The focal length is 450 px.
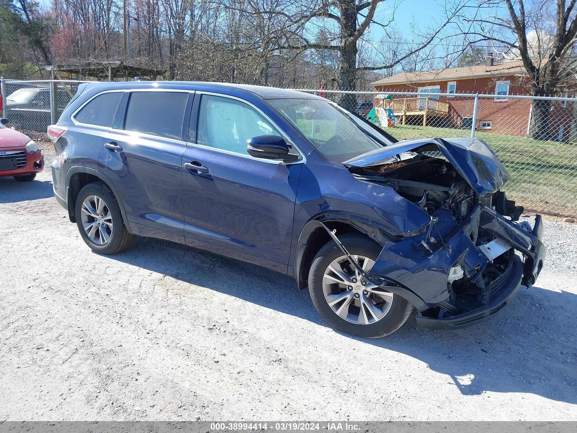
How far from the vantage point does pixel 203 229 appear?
14.0 feet

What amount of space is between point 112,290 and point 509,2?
15052 millimetres

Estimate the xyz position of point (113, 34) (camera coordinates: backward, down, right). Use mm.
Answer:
(-35969, -14524, -14005)

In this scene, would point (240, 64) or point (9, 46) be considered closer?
point (240, 64)

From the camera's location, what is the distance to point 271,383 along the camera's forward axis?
303cm

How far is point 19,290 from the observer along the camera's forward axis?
4223mm

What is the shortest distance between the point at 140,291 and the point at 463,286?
2897 mm

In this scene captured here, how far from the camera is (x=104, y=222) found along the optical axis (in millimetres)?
5047

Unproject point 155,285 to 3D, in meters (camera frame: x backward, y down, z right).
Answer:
(-4.45, 0.68, -1.31)

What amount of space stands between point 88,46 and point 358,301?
39723 mm

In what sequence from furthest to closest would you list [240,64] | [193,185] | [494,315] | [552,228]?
[240,64]
[552,228]
[193,185]
[494,315]

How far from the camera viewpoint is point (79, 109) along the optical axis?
5.27 m

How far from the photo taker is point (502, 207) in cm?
443

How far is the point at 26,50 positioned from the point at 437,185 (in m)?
42.8

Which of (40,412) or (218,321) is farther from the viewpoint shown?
(218,321)

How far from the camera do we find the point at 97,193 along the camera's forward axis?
4.95m

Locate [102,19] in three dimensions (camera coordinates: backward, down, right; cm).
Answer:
(-3672, -1603, -1516)

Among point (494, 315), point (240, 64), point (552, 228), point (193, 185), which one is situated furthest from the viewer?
point (240, 64)

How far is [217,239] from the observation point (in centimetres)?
418

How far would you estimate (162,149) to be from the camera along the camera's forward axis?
4.41m

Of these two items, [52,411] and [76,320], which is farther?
[76,320]

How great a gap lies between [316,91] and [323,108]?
392cm

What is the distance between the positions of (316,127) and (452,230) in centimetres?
165
